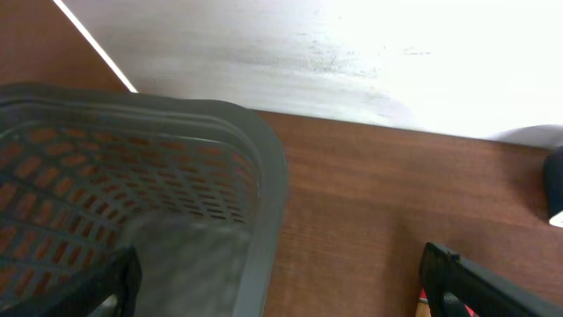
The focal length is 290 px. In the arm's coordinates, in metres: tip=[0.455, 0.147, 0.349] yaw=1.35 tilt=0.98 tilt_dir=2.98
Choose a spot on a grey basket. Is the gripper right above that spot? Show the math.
Grey basket: pixel (149, 172)
Where the gripper would land: (301, 307)
Offset right in the picture ≈ -0.168 m
Offset up in the picture ≈ 0.130 m
Picture right, in the arm's axes = (cos(yaw), sin(yaw)) = (cos(1.35), sin(1.35)) = (0.219, 0.976)
Picture up, in the arm's axes = (-sin(yaw), cos(yaw)) = (-0.976, 0.219)
Move = offset right · picture right + offset up · picture up = -0.168 · (0.219, 0.976) + 0.130 · (-0.976, 0.219) = (-0.164, -0.135) m
Target = tip + move = (0.455, 0.147) + (-0.164, -0.135) = (0.291, 0.012) m
Distance to move = √((-0.164)² + (-0.135)²) = 0.212 m
Lined up (within 0.02 m)? 0.212 ≥ 0.02, so no
